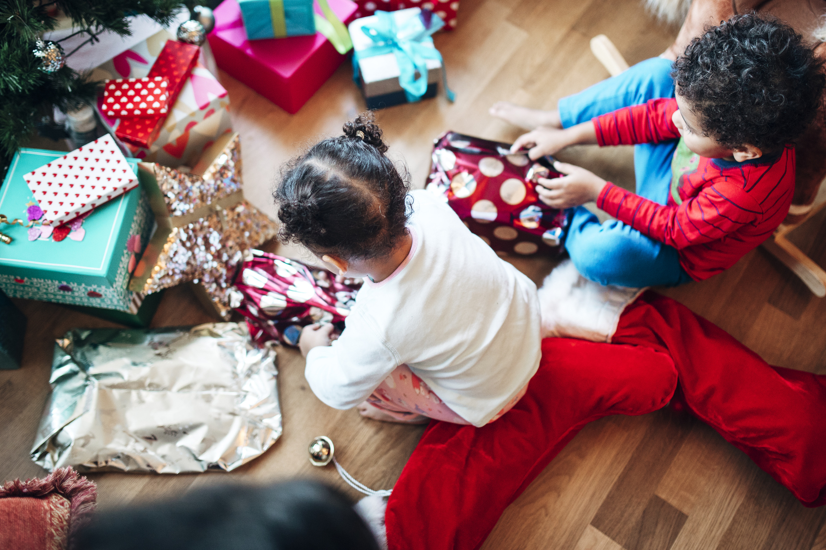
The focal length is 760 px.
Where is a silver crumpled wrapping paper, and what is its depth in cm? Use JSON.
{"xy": [159, 401], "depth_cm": 118.1}
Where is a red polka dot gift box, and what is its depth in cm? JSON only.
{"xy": [497, 194], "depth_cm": 126.9}
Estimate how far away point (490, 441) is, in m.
1.143
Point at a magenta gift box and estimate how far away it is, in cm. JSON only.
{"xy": [278, 55], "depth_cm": 138.0}
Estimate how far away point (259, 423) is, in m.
1.211
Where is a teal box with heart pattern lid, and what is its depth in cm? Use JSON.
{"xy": [70, 249], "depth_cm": 109.1}
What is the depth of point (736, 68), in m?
1.030
